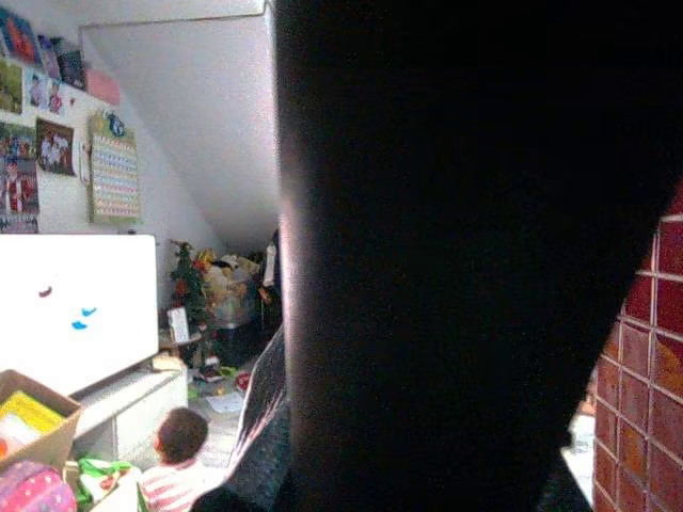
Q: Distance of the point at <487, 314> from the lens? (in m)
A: The camera is 0.061 metres from the point at <487, 314>.
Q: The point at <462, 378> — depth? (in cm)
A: The depth is 6.6 centimetres.
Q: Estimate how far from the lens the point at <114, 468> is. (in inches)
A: The camera is 40.7 inches from the point at <114, 468>.
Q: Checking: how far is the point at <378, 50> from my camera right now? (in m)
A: 0.054 metres.
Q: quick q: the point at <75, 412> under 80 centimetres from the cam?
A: no
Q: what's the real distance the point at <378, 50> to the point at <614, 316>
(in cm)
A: I get 4.9 centimetres.
